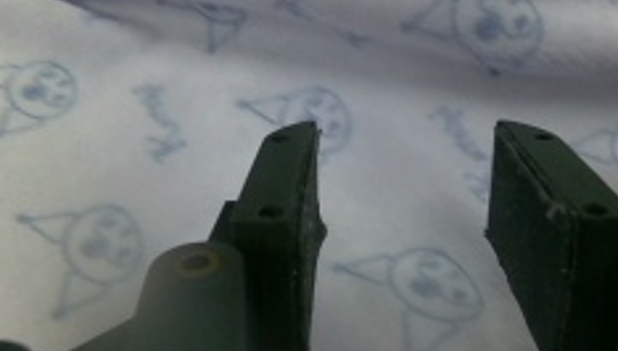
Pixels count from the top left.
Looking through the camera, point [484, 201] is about 6 in away.
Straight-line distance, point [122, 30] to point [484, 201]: 5 in.
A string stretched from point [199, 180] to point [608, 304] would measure 5 in.
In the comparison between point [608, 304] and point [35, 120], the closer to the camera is point [608, 304].
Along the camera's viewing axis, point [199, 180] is 7 in out.
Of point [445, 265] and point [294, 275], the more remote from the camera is point [445, 265].
